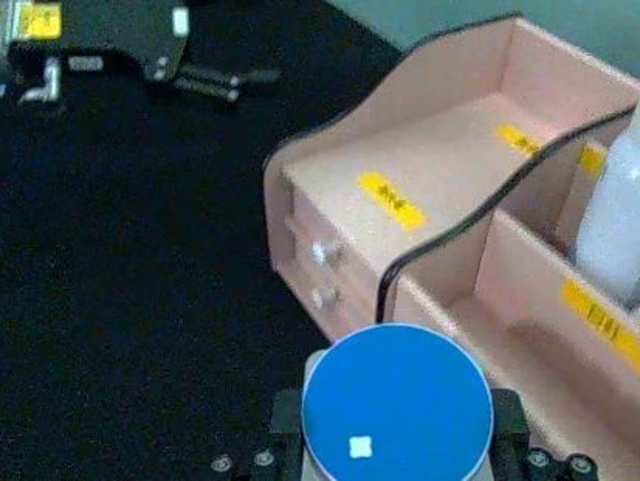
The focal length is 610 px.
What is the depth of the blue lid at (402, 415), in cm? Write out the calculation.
Physical span ≈ 4.5 cm
Edge pixels: (302, 415), (492, 415)
Apparent span = 492 - 302 = 190 px
Depth = focal length · physical span / apparent span = 610 · 4.5 / 190 = 14.4 cm
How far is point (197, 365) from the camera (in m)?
0.346
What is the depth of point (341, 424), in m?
0.143
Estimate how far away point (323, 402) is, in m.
0.146
